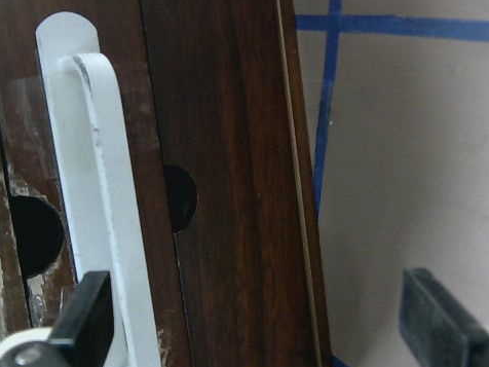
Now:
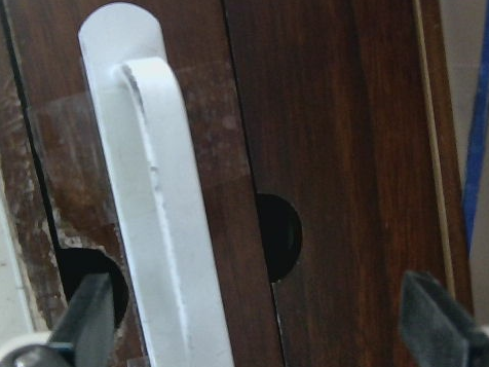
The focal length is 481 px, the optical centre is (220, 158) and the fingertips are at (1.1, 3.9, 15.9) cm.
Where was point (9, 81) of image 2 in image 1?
out of view
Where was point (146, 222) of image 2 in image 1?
[81, 178]
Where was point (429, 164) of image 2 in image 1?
[290, 152]
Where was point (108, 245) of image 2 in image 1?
[49, 195]
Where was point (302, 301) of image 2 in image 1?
[196, 249]
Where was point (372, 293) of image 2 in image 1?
[248, 245]
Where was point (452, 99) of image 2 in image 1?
[305, 104]
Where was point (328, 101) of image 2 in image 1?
[217, 99]
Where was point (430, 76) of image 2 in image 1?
[290, 87]
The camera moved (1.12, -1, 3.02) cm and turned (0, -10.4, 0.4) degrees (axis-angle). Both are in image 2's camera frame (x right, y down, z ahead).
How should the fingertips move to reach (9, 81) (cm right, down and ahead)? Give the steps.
In image 1: out of view, so can't triangulate
Estimated depth ≈ 16.2 cm
Right of the camera = (x − centre x) × depth / focal length = (9 − 220) × 16.2 / 481 = -7.1 cm
Down from the camera = (y − centre y) × depth / focal length = (81 − 158) × 16.2 / 481 = -2.6 cm
Offset = (right, down, depth) − fingertips = (-7.1, -2.6, 16.2) − (1.1, 3.9, 15.9) = (-8.2, -6.5, 0.3) cm
Between the fingers? no
